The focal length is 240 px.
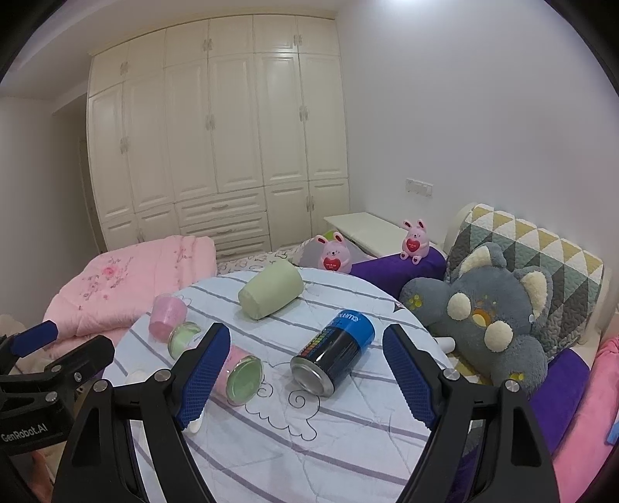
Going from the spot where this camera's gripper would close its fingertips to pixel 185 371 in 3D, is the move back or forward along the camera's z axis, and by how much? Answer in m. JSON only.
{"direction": "back", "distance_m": 0.057}

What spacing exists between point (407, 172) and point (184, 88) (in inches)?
73.14

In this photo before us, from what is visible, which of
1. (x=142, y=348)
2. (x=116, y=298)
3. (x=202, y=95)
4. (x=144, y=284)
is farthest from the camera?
(x=202, y=95)

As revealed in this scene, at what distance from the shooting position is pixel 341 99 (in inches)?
70.23

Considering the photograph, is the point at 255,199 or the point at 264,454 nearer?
the point at 264,454

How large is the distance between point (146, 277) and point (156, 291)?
0.535 feet

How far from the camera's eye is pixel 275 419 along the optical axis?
23.3 cm

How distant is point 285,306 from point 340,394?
210 mm

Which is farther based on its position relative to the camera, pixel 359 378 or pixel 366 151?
pixel 366 151

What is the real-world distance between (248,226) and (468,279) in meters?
1.765

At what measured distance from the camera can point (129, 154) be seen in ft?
4.736

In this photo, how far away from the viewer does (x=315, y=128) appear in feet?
6.077

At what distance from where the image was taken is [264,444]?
202mm

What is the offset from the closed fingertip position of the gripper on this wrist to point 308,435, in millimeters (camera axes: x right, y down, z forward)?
(2, 149, 82)

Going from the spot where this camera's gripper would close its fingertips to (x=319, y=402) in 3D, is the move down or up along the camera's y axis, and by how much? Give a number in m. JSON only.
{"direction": "down", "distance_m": 0.127}

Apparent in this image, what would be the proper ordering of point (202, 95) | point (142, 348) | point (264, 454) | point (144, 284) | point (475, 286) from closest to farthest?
point (264, 454)
point (142, 348)
point (475, 286)
point (144, 284)
point (202, 95)

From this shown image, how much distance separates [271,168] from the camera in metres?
1.903

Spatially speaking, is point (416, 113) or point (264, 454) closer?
point (264, 454)

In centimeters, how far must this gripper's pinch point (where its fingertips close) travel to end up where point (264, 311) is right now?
27.9

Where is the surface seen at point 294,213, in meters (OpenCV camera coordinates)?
(-0.099, -0.468, 2.111)

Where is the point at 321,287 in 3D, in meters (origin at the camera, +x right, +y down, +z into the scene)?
(0.033, 0.046, 0.485)

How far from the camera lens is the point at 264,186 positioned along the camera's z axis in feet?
6.374

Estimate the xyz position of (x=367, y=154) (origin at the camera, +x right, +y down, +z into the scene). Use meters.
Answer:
(0.494, -0.884, 1.714)

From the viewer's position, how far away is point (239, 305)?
449mm

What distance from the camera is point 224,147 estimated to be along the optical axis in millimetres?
1713

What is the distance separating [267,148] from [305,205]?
0.615 meters

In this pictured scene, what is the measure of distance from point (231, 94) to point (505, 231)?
2.051 meters
